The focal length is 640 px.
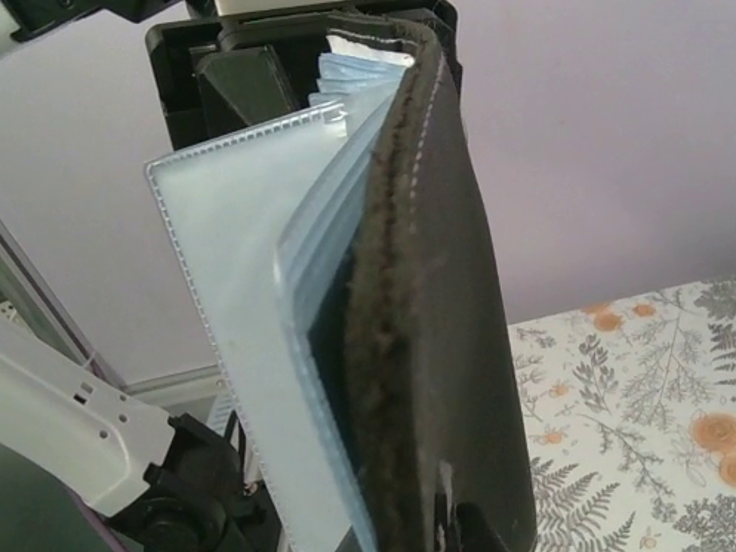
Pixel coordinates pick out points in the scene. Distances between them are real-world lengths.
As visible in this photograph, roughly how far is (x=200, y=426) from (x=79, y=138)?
351 millimetres

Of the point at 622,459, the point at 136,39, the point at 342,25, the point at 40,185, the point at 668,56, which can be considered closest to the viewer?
the point at 342,25

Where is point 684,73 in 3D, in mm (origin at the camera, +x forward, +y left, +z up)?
(573, -293, 187)

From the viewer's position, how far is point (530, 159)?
0.628 meters

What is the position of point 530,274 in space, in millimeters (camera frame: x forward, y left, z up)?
(695, -181, 1)

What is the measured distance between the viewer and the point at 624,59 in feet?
1.880

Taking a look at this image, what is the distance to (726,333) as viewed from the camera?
562mm

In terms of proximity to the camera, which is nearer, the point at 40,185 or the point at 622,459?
the point at 622,459

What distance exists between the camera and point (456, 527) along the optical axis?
7.9 cm

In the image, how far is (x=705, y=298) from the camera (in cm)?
61.2

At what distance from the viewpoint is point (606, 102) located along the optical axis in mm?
594

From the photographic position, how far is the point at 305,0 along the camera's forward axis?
210mm

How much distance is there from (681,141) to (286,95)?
0.545 m

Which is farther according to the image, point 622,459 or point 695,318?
point 695,318

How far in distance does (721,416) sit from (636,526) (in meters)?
0.127

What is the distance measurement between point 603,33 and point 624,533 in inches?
16.66

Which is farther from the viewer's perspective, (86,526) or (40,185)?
(40,185)

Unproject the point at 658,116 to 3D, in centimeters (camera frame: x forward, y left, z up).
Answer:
(59.5, -27.8, 15.3)

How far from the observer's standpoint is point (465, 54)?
58.0cm

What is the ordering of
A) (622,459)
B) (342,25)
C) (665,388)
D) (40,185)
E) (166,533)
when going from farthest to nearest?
(40,185), (665,388), (622,459), (166,533), (342,25)

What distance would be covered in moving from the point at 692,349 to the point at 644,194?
0.170 meters

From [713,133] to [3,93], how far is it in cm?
68.5

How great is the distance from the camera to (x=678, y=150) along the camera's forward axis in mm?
611
